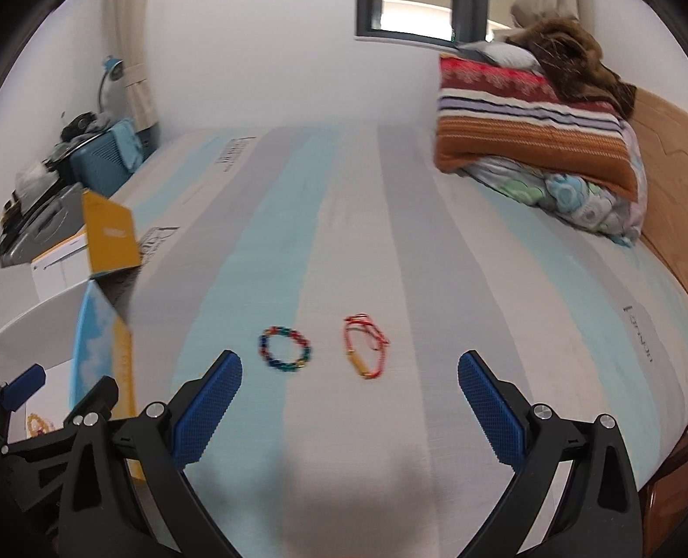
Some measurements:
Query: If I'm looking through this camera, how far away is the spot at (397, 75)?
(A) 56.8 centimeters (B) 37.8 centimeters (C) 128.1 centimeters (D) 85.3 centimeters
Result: (D) 85.3 centimeters
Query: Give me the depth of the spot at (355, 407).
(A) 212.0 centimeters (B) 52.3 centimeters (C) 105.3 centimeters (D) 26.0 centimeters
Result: (D) 26.0 centimeters
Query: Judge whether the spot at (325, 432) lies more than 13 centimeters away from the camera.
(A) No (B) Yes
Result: (B) Yes
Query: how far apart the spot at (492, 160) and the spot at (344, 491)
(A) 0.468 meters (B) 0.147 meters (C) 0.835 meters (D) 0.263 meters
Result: (C) 0.835 meters
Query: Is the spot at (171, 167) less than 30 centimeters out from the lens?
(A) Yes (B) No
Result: (B) No
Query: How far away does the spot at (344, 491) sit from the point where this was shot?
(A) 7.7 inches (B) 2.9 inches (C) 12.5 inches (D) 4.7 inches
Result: (A) 7.7 inches
